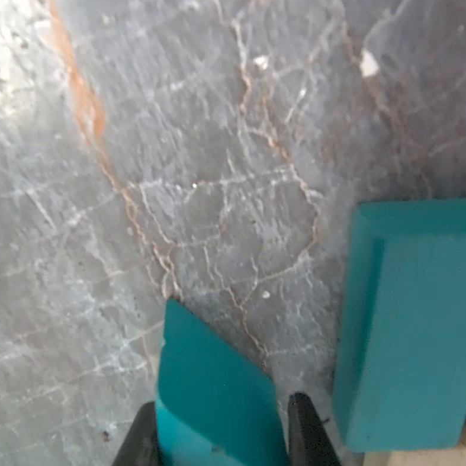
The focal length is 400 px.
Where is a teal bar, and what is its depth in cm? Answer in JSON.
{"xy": [423, 325], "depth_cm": 8.5}
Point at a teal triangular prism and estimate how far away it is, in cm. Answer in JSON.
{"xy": [213, 437], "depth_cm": 8.1}
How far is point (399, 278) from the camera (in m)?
0.08
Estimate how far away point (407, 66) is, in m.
0.08
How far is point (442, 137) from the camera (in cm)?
8.4
